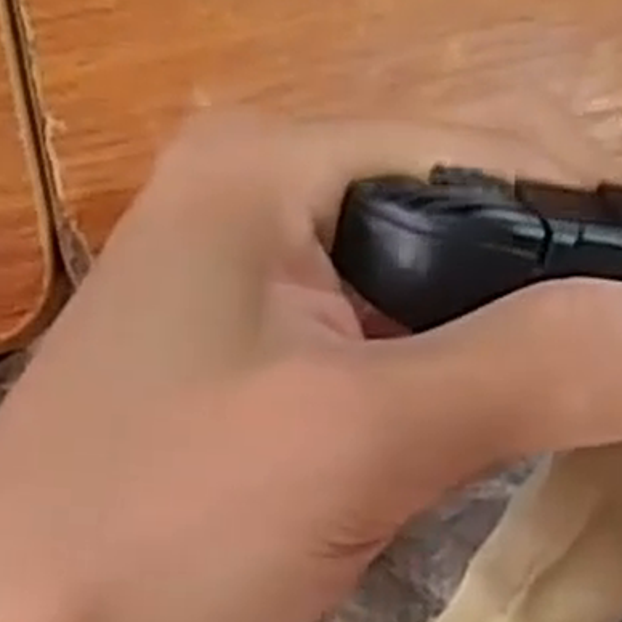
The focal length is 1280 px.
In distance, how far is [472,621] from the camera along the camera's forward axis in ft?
0.88

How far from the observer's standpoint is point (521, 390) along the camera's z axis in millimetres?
140

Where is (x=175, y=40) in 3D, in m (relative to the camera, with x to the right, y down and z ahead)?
(-0.025, -0.050, 0.241)

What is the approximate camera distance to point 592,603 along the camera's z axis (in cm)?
29.3

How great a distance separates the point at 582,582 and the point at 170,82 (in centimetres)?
14.6

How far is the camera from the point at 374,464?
13.6 cm

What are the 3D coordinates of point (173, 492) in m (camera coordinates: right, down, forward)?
(-0.015, 0.020, 0.140)

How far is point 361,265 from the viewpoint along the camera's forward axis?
0.17m

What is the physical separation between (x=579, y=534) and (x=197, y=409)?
0.547 feet

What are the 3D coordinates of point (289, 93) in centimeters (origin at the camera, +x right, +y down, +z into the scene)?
(-0.4, -4.1, 24.2)

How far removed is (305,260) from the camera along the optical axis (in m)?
0.16

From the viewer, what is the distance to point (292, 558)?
0.14 m

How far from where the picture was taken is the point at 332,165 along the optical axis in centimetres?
16.4

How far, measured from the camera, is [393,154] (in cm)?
16.6
